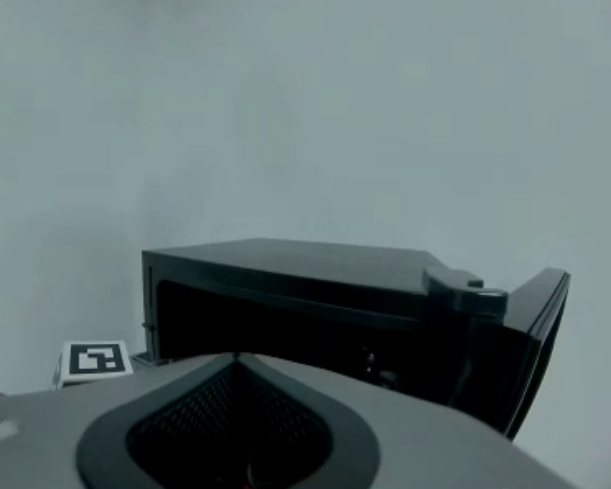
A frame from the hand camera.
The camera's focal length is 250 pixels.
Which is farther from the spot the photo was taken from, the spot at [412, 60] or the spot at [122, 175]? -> The spot at [122, 175].
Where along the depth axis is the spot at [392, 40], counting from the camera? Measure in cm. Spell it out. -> Fifty centimetres.
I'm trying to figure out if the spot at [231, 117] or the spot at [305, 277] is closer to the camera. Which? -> The spot at [305, 277].
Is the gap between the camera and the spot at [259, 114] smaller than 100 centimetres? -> Yes.
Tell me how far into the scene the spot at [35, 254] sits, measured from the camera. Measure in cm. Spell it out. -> Fifty centimetres.
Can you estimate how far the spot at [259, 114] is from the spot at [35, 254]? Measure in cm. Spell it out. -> Eighty-four centimetres.
